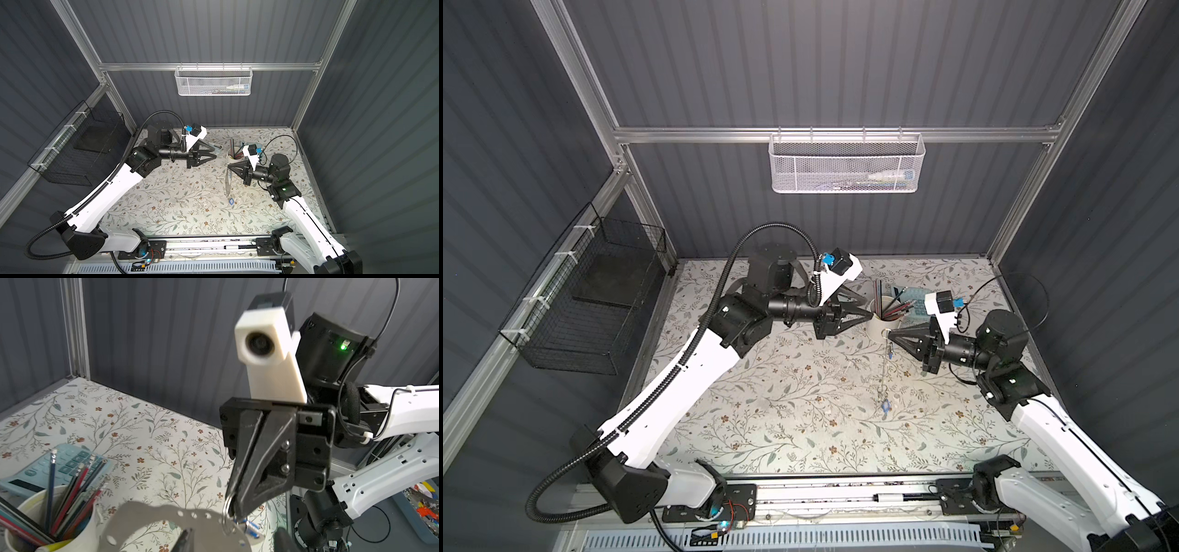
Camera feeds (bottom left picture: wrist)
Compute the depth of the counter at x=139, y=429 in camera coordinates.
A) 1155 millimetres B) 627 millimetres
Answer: B) 627 millimetres
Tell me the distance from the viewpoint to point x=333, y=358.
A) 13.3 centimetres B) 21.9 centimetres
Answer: B) 21.9 centimetres
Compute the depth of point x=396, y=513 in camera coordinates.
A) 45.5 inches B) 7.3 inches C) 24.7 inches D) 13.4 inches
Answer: C) 24.7 inches
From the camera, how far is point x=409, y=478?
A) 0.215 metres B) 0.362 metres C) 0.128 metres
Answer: B) 0.362 metres
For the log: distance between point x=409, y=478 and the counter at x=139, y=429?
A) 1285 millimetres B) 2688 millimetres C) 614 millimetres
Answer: C) 614 millimetres
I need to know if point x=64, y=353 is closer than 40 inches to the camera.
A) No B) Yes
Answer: B) Yes
